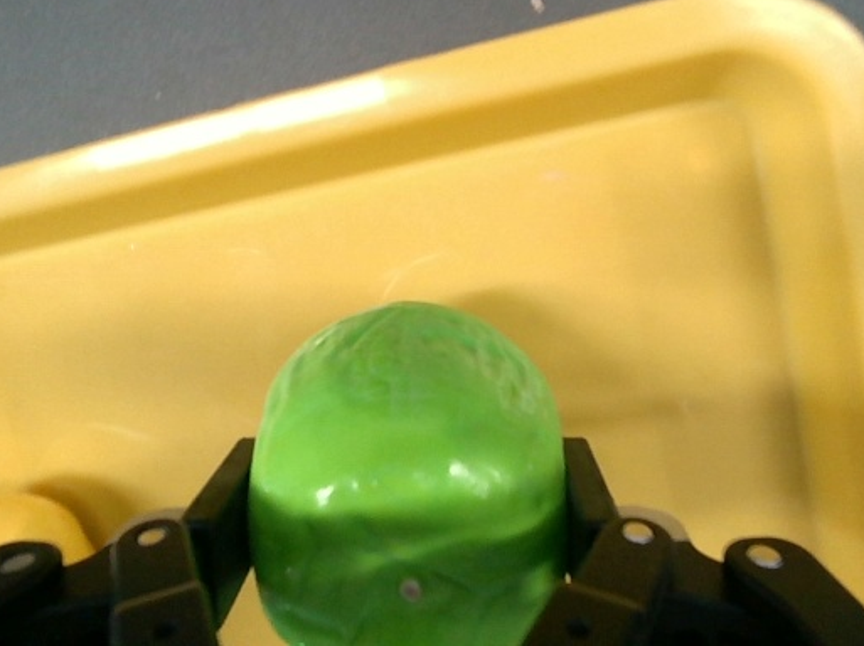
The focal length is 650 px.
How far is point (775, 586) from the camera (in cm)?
9.6
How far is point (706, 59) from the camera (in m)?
0.161
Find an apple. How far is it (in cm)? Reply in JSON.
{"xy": [401, 485], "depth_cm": 11.5}
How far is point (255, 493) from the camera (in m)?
0.128
